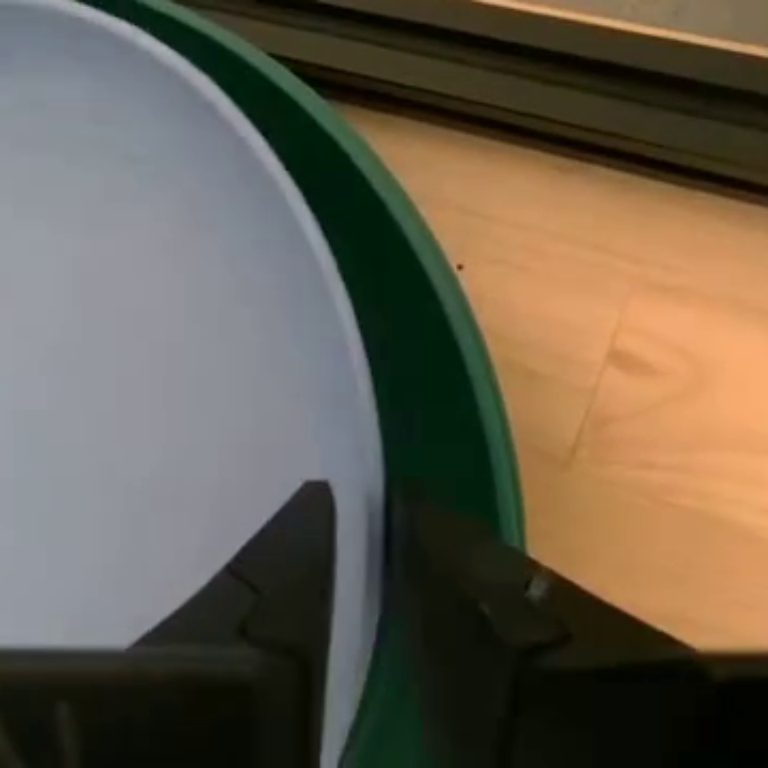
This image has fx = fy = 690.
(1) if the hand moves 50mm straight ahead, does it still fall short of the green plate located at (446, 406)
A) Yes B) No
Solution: B)
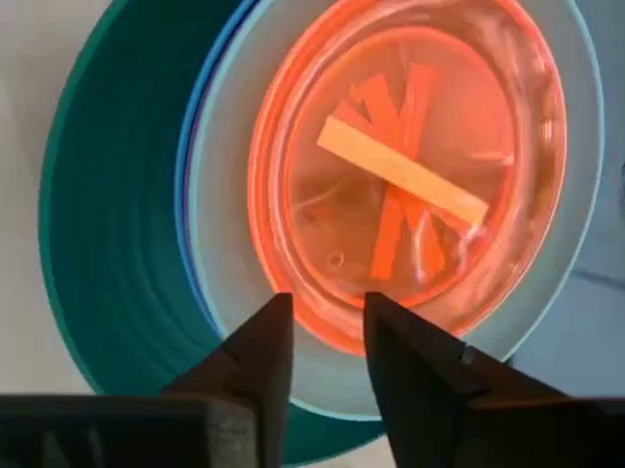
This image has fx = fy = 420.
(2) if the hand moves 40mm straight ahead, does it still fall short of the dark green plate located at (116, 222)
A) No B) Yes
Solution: B)
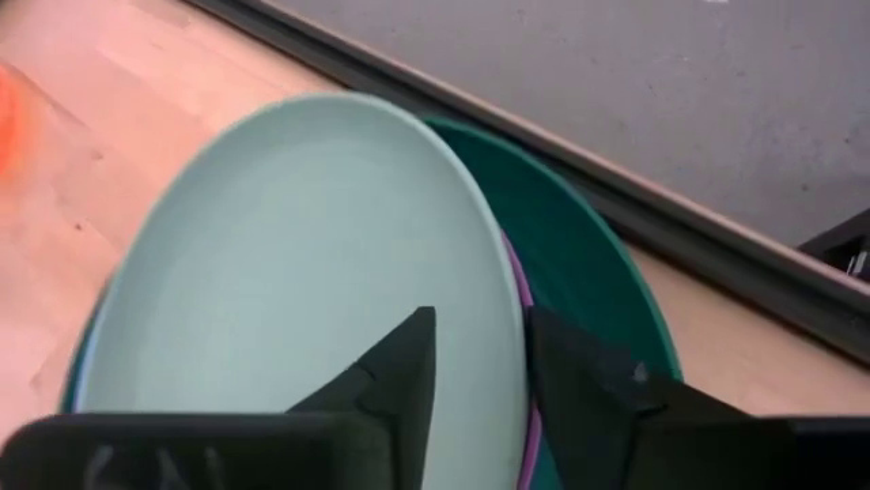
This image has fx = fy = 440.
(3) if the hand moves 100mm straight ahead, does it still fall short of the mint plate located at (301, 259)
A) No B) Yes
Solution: A)
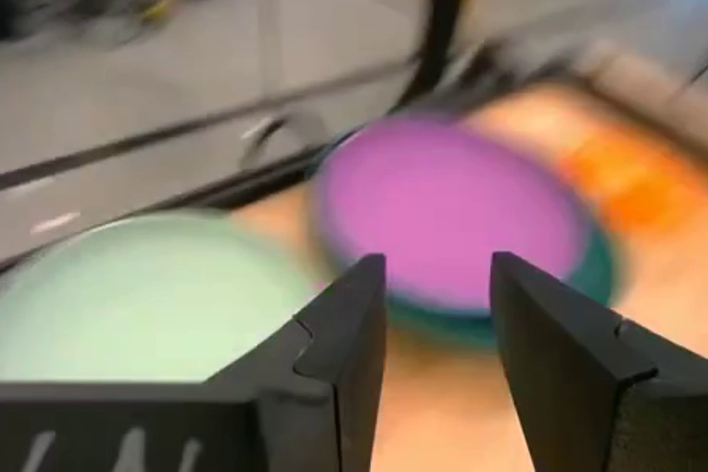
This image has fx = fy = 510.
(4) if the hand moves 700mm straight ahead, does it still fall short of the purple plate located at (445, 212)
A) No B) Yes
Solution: A)
